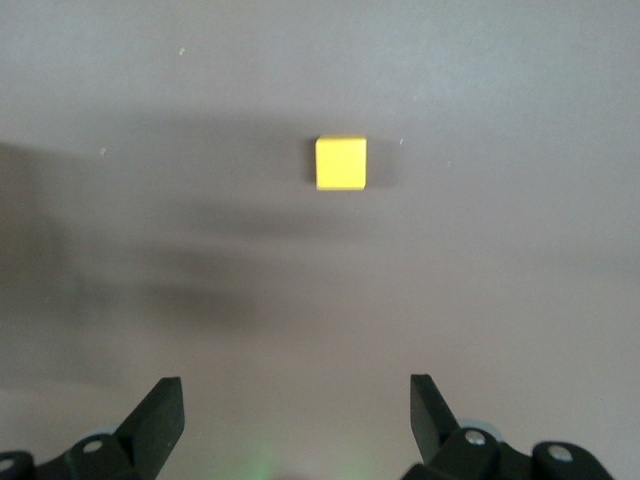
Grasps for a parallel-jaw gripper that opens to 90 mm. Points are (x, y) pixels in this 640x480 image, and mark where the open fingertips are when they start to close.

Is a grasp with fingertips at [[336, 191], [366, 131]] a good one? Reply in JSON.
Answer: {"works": true}

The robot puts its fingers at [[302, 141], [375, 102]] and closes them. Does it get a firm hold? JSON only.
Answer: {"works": false, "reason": "slips"}

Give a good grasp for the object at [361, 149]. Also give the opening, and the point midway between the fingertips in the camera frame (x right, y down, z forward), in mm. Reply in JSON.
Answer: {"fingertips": [[309, 160], [374, 160]], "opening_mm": 70, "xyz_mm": [21, -88, 418]}

